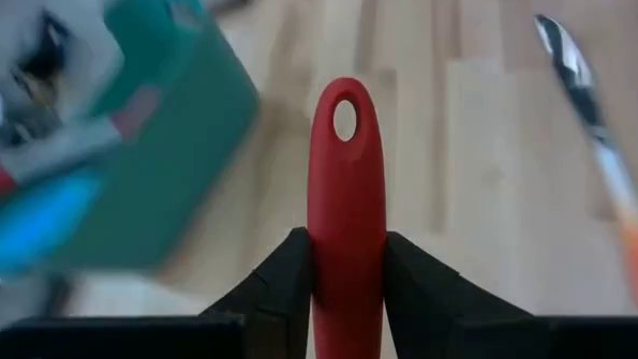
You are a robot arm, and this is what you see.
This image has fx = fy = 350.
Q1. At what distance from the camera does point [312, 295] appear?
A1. 9.9 cm

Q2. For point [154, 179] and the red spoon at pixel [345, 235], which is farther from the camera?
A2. Point [154, 179]

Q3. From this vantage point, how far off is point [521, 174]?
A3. 24.6 cm

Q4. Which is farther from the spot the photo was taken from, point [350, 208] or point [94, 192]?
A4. Point [94, 192]

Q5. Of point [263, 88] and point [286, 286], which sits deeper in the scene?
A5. Point [263, 88]

